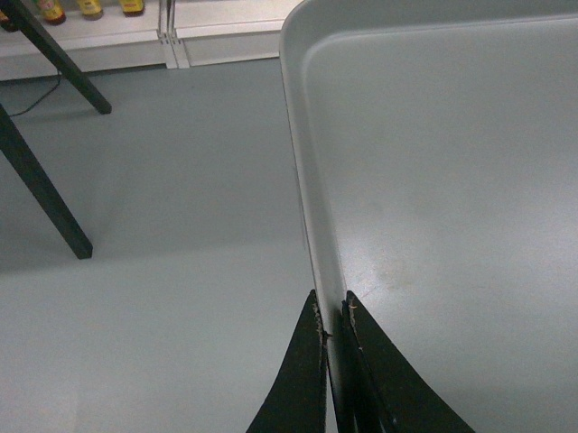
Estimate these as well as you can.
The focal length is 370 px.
the surface at (510, 169) z-depth: 12 cm
front-most of the surface at (404, 284), the surface at (321, 13): The surface at (404, 284)
the surface at (483, 55) distance to camera: 15 cm
measured depth of the surface at (336, 332): 9 cm
